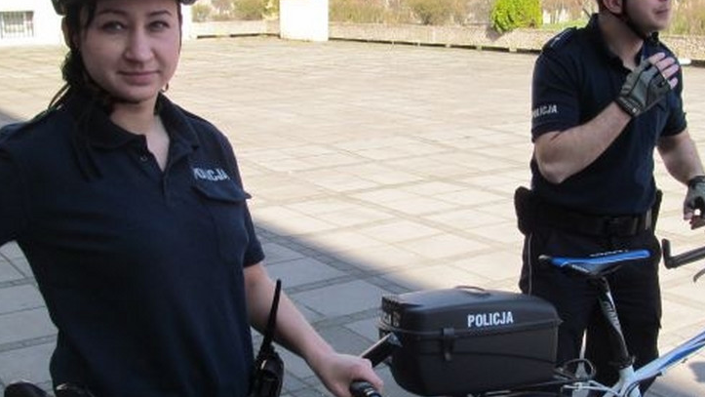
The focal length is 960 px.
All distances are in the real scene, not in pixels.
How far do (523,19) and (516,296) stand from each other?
2449 centimetres

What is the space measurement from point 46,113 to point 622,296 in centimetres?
193

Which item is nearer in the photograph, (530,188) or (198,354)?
(198,354)

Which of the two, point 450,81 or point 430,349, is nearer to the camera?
point 430,349

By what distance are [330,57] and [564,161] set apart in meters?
23.0

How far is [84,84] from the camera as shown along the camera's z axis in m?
1.71

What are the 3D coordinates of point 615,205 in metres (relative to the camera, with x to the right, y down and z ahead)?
(0.81, 0.02, 2.91)

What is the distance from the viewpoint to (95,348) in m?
1.67

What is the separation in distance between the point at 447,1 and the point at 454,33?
7.85 feet

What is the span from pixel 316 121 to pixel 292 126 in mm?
590

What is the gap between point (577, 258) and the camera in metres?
2.67

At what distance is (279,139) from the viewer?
11.6 metres

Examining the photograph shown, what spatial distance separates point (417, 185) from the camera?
347 inches

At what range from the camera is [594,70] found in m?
2.88

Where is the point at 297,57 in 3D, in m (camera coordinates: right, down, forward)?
(-1.46, -3.78, 25.57)

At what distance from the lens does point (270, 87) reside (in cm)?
1791

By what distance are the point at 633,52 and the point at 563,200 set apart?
52 centimetres

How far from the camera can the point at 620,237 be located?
9.68 feet

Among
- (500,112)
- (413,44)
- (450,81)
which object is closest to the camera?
(500,112)

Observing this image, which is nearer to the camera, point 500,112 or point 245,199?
point 245,199

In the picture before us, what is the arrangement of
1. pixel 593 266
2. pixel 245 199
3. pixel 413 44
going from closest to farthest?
pixel 245 199 → pixel 593 266 → pixel 413 44

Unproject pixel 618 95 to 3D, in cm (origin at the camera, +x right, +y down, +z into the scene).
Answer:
(76, -29, 268)

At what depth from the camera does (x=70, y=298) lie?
5.47 ft
